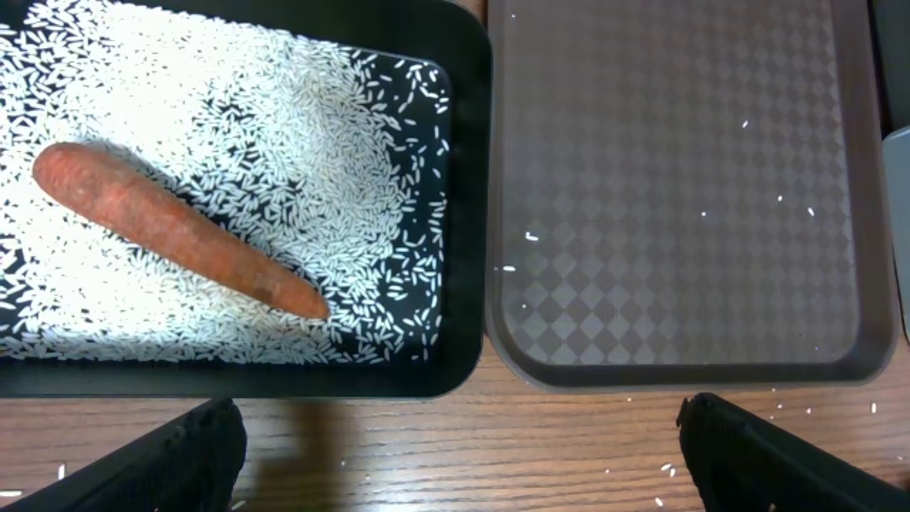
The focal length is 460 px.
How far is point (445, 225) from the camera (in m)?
0.248
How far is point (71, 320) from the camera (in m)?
0.196
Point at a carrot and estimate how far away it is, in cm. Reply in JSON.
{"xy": [87, 178], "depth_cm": 18.1}
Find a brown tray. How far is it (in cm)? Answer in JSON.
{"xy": [690, 243], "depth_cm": 29.1}
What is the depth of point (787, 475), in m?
0.066
